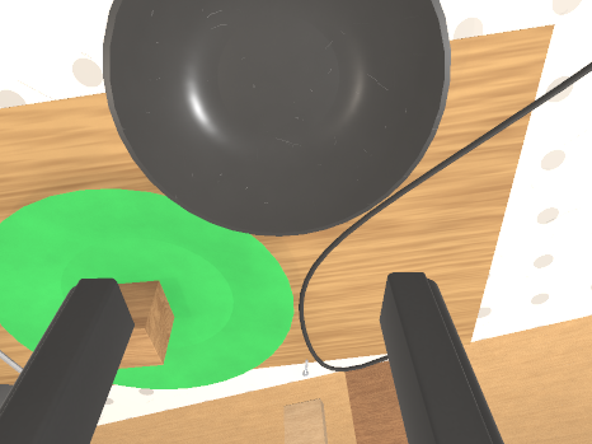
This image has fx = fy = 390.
Question: Of the cube at pixel (148,323) and the bowl at pixel (276,92), which lies nearer to the camera?
Answer: bowl

Question: Measure the cube at pixel (148,323) to the bowl at pixel (276,92), straight line. I need it in centimetres.
Answer: 19.4

Question: How much more distant than the plate at pixel (142,244) is the spot at pixel (297,349), in centimetres?
Answer: 10.3

Question: How far would I have to move to get from the spot at pixel (536,430) to the plate at pixel (142,244) in a straight line, in centimetres?
Answer: 260.5

Question: Estimate depth: the spot at pixel (255,64). I need it in centimetres.
Answer: 22.0

